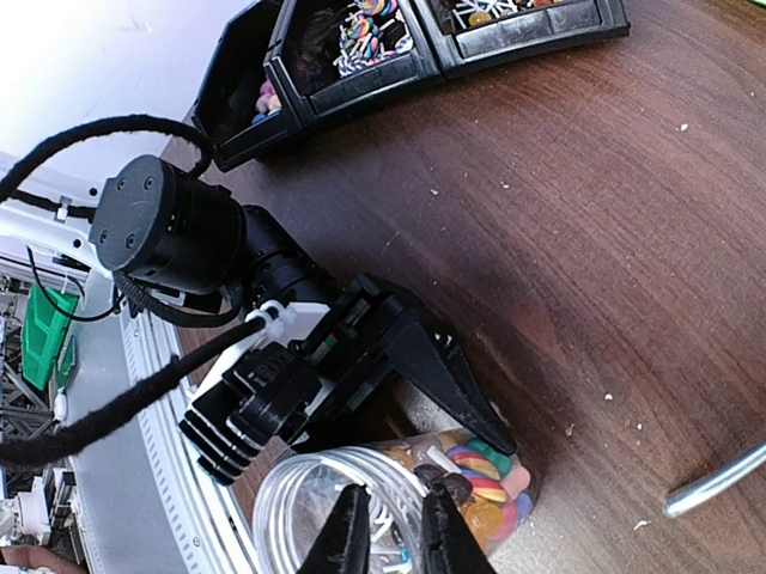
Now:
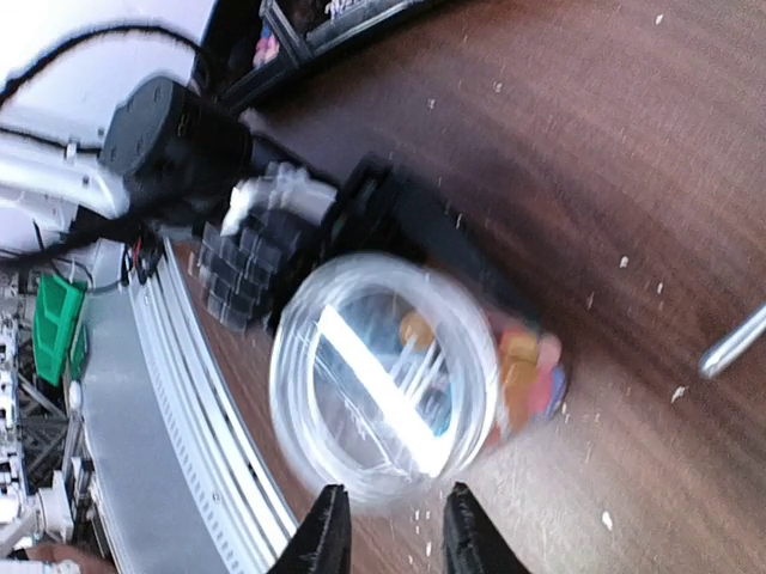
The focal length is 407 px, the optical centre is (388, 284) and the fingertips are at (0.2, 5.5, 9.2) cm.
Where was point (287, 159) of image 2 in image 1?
[283, 244]
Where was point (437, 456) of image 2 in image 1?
out of view
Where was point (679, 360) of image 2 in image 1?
[646, 495]
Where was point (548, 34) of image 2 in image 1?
[564, 131]
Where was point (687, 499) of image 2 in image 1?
out of view
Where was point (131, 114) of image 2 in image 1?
[121, 194]
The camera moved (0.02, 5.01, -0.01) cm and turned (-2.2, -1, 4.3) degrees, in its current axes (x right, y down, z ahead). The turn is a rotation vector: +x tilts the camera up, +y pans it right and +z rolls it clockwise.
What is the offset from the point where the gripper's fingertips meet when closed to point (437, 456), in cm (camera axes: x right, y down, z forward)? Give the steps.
In image 1: out of view, so can't triangulate
Depth by eye ≈ 9.0 cm
Right of the camera ≈ 1.2 cm
Down from the camera ≈ 4.1 cm
From the fingertips = (right, down, depth) - fingertips = (1.2, 4.1, 9.0) - (0.2, 5.5, 9.2) = (1.0, -1.4, -0.2) cm
If I closed now, would that point be between the fingertips? maybe
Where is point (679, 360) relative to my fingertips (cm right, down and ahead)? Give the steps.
In image 1: (646, 495)
Lens distortion: too large to triangulate
Depth by eye ≈ 14.8 cm
Right of the camera ≈ 13.0 cm
Down from the camera ≈ 3.4 cm
From the fingertips = (right, down, depth) - fingertips = (13.0, 3.4, 14.8) - (0.2, 5.5, 9.2) = (12.8, -2.1, 5.6) cm
If I closed now, would that point be between the fingertips? no
